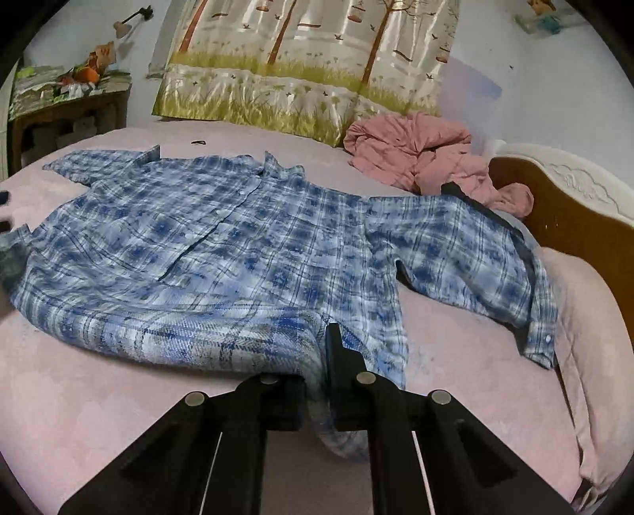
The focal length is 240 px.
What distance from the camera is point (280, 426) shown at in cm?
6.7

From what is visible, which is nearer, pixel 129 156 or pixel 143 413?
pixel 143 413

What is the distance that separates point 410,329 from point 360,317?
0.065 m

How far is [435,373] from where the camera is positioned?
21.3cm

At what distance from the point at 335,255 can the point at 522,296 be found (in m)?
0.311

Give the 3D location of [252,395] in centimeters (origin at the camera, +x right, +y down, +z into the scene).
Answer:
(-2.2, 4.3, 7.2)

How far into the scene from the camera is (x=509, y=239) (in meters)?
0.333

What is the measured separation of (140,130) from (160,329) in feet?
3.578

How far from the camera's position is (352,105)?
97.2 centimetres

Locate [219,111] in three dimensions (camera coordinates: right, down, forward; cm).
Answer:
(-50.7, -81.6, 101.6)

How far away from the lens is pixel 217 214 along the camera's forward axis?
35.1cm

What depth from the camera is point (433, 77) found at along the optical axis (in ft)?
2.788

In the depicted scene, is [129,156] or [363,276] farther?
[129,156]

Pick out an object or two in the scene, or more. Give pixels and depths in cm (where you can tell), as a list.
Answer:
- cluttered wooden side table (67, 103)
- pink pillow (594, 357)
- tree-print curtain (301, 67): 87.7 cm
- wooden headboard (555, 214)
- crumpled pink garment (420, 159): 79.3 cm
- pink bed sheet (79, 396)

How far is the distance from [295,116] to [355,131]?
0.321 metres

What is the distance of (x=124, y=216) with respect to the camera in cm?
25.9

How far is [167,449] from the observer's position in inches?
1.78

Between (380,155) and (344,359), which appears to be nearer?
(344,359)
